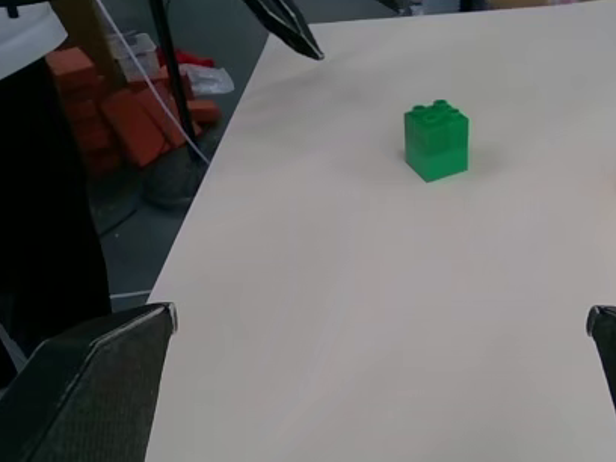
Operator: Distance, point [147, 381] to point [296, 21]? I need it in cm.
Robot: about 37.4 centimeters
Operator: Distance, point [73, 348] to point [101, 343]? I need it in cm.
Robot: about 0.3 centimeters
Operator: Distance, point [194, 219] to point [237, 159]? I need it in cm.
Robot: about 7.2 centimeters
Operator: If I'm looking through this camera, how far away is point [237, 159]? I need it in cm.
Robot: about 43.9 centimeters
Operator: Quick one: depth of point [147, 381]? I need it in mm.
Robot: about 88 millimeters
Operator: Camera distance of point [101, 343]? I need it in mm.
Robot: about 74 millimeters
